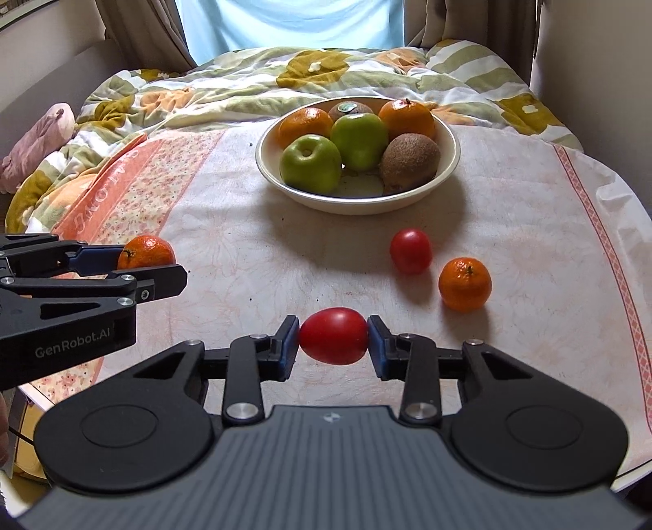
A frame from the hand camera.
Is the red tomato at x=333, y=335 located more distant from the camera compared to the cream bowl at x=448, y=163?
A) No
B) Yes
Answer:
A
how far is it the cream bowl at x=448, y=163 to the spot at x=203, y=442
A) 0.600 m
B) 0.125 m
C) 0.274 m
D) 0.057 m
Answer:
C
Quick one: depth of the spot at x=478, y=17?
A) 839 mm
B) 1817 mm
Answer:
A
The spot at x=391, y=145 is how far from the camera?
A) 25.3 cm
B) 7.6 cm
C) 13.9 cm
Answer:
A
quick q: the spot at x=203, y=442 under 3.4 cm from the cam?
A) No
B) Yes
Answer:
A
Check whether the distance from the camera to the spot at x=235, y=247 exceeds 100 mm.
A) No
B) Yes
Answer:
B
